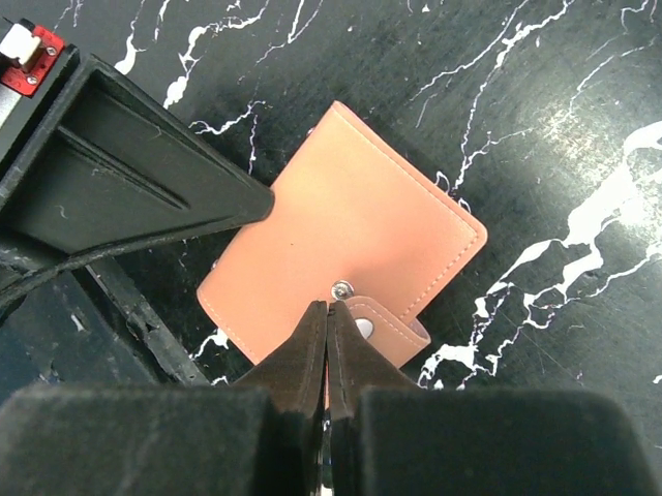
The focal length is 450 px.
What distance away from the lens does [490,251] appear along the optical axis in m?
0.166

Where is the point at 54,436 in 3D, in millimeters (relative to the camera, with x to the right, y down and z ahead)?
(-20, 13, 32)

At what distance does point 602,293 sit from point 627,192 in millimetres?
35

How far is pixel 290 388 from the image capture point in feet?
0.254

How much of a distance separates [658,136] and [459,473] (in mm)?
157

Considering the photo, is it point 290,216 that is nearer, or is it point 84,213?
point 84,213

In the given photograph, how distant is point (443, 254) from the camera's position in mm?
157

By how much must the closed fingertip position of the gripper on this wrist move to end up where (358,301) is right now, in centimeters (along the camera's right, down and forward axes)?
(1.2, -0.1, 1.9)

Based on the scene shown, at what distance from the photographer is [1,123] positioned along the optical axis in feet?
0.401

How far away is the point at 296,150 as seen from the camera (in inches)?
7.50

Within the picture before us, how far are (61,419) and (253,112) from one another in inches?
7.04

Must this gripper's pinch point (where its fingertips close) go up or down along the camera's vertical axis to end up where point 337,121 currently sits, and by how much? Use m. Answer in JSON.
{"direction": "up", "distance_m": 0.066}

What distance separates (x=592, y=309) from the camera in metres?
0.156

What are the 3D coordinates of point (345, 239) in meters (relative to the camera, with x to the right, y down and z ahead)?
(0.006, -0.003, 0.167)

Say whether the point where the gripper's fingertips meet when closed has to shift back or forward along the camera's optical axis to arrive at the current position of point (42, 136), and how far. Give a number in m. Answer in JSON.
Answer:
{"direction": "back", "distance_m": 0.022}

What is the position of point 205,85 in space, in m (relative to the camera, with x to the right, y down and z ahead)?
(-0.057, -0.074, 0.203)

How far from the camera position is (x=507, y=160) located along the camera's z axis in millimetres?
160

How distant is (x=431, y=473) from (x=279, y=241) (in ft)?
0.495

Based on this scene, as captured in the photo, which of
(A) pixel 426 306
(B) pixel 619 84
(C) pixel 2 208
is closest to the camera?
(C) pixel 2 208

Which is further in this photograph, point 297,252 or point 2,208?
point 297,252

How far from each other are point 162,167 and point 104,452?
0.139 metres

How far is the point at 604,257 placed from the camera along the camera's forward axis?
0.153 m

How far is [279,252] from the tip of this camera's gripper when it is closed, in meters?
0.039

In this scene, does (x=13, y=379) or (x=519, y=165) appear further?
(x=13, y=379)

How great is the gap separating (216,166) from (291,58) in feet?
0.192

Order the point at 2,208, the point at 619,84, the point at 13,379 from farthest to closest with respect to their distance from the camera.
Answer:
the point at 13,379 → the point at 619,84 → the point at 2,208

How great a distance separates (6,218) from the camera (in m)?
0.133
